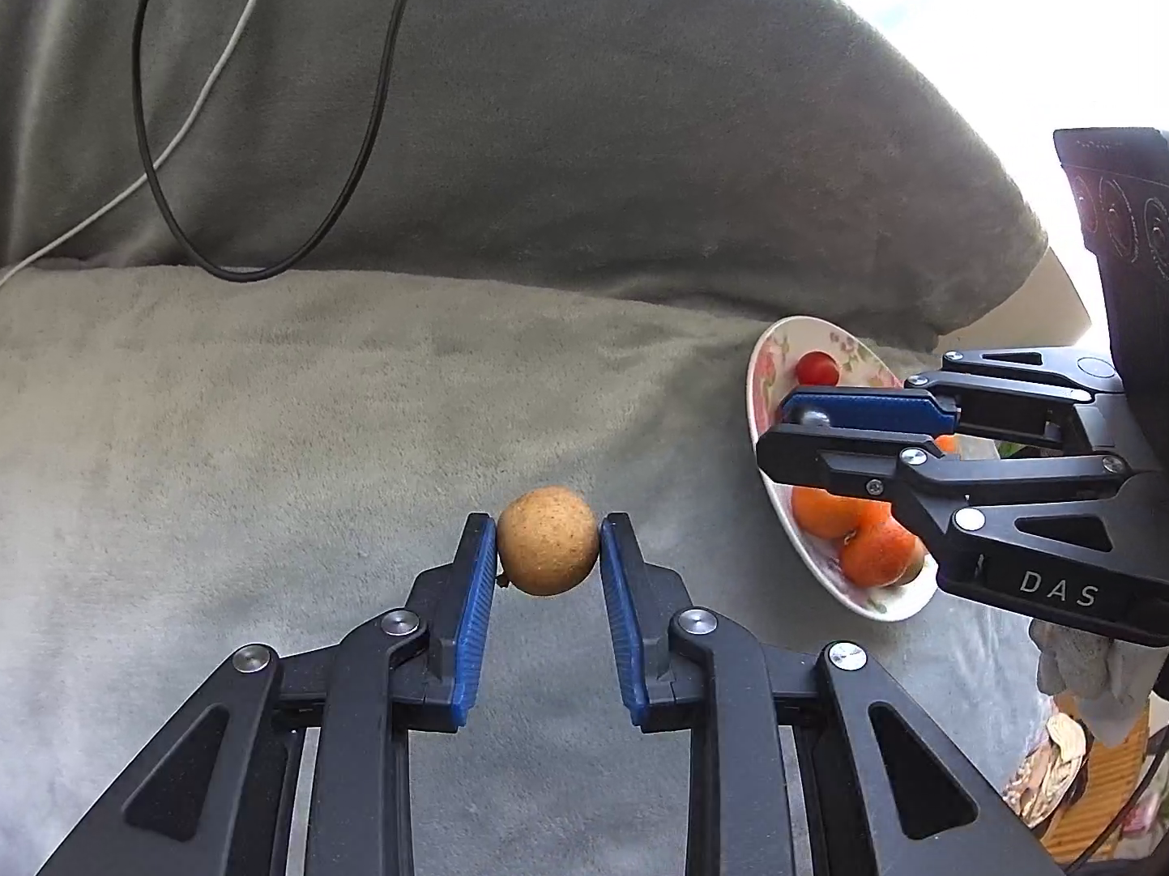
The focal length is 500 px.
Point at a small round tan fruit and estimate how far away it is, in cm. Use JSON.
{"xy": [548, 550], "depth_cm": 11.2}
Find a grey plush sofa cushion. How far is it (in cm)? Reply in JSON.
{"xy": [235, 469], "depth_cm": 15.3}
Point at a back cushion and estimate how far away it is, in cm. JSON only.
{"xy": [640, 146], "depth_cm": 20.2}
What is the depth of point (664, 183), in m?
0.225
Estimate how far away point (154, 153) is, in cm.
14.7
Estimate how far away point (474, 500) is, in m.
0.181
